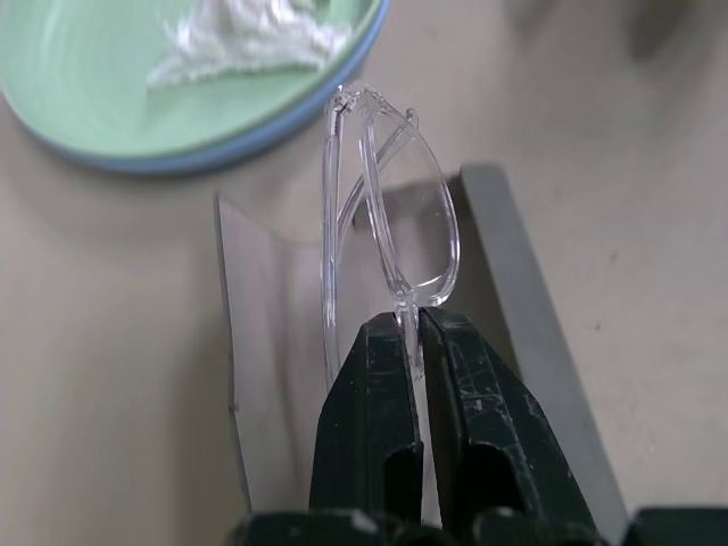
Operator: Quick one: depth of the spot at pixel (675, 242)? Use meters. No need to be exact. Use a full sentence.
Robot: The range from the camera to the spot at pixel (675, 242) is 0.17 meters.
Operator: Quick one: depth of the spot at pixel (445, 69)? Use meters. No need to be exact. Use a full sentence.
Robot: The range from the camera to the spot at pixel (445, 69) is 0.20 meters.
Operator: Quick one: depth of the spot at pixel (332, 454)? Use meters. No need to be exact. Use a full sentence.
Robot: The range from the camera to the spot at pixel (332, 454) is 0.06 meters.
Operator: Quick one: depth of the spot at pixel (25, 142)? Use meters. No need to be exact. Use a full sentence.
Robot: The range from the camera to the spot at pixel (25, 142) is 0.21 meters.
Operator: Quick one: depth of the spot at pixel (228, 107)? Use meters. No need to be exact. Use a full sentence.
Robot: The range from the camera to the spot at pixel (228, 107) is 0.20 meters.
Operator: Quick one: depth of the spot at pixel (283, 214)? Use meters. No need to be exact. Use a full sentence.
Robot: The range from the camera to the spot at pixel (283, 214) is 0.18 meters.
